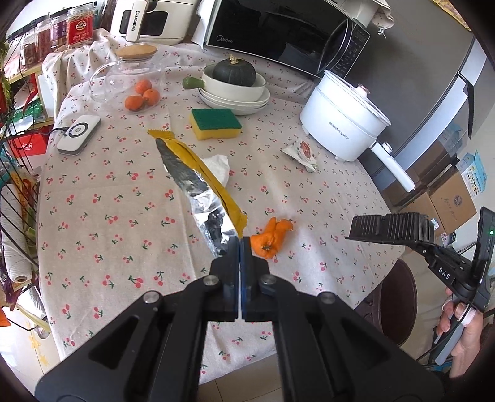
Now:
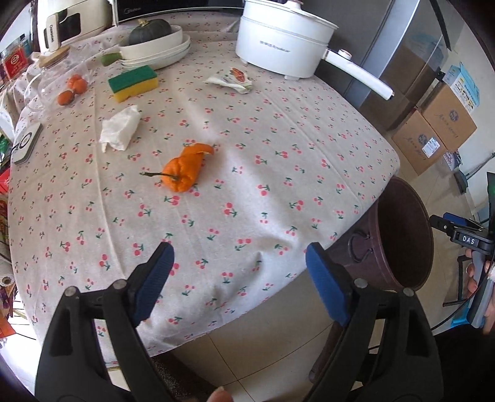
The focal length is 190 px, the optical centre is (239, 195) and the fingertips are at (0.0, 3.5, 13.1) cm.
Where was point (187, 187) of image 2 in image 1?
[272, 255]
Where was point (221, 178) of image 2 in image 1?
[293, 251]
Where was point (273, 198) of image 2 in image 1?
[328, 273]
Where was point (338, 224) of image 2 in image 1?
[361, 295]
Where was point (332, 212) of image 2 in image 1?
[359, 286]
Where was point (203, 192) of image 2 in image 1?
[280, 260]
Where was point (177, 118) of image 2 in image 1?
[258, 182]
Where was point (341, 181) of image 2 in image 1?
[366, 263]
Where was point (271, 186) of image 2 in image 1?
[327, 264]
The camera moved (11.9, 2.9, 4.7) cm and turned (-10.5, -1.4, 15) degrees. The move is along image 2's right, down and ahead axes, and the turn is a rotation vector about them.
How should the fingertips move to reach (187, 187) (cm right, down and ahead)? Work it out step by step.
Match in image 1: (272, 255)
Lens distortion: small
Corrected for the turn = (272, 255) rotated by (10.5, 1.4, -15) degrees = (285, 208)
Disparity in x = 285 - 187 = 98 px
Pixels from centre = 285 - 239 = 46 px
Depth = (focal length · move right - pixels from centre · move ahead) / disparity = (190 · 11.9 - 46 · 4.7) / 98 = (2261 - 216.2) / 98 = 2044.8 / 98 = 20.9 cm
Right of the camera ≈ -5.9 cm
Down from the camera ≈ -0.9 cm
From the fingertips = (right, down, depth) - fingertips = (-5.9, -0.9, 20.9) - (0.0, 3.5, 13.1) = (-5.9, -4.4, 7.8) cm
Is that point where the fingertips would close? no
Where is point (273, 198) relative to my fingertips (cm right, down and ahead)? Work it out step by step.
Match in image 1: (328, 273)
Lens distortion: too large to triangulate
Estimated depth ≈ 20.3 cm
Right of the camera = (x - centre x) · depth / focal length = (273 - 239) · 20.3 / 190 = 3.6 cm
Down from the camera = (y - centre y) · depth / focal length = (198 - 195) · 20.3 / 190 = 0.3 cm
From the fingertips = (right, down, depth) - fingertips = (3.6, 0.3, 20.3) - (0.0, 3.5, 13.1) = (3.6, -3.2, 7.2) cm
Is that point where the fingertips would close? no
